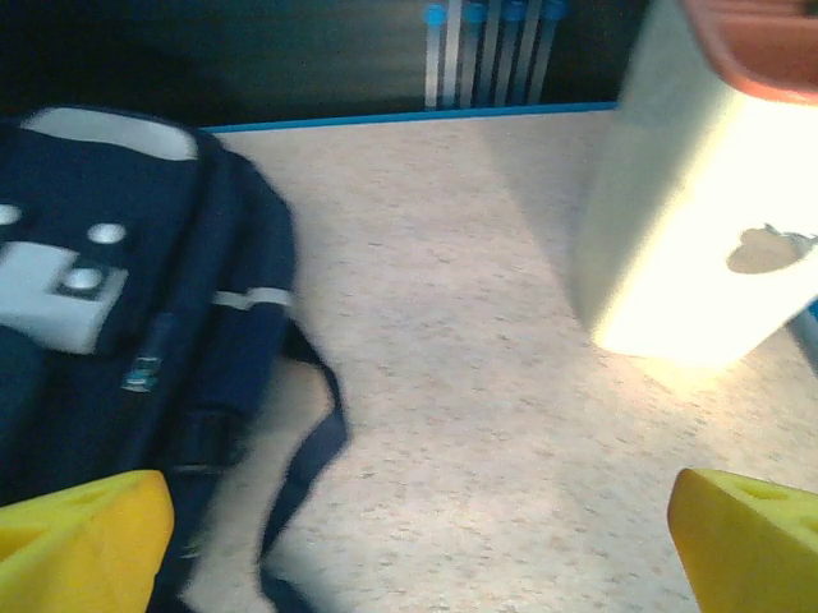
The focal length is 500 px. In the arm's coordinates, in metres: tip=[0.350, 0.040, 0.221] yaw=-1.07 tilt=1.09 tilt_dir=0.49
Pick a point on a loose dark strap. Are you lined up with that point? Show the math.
Loose dark strap: at (307, 473)
Where the gripper would land if it went straight down: (411, 611)
Error right in the picture ≈ -0.061 m
Error up in the picture ≈ 0.068 m
Picture right, in the arm's axes = (cos(yaw), sin(yaw)) = (cos(-1.07), sin(-1.07)) = (0.480, -0.877)
Picture up, in the arm's axes = (-sin(yaw), cos(yaw)) = (0.877, 0.480)
Move = error right × picture right + error up × picture up = -0.061 × (0.480, -0.877) + 0.068 × (0.877, 0.480) = (0.030, 0.086) m
Goal = tip + move = (0.350, 0.040) + (0.030, 0.086) = (0.380, 0.126) m
Distance to move = √(0.030² + 0.086²) = 0.091 m
Lined up (within 0.02 m)? 0.091 ≥ 0.02, so no
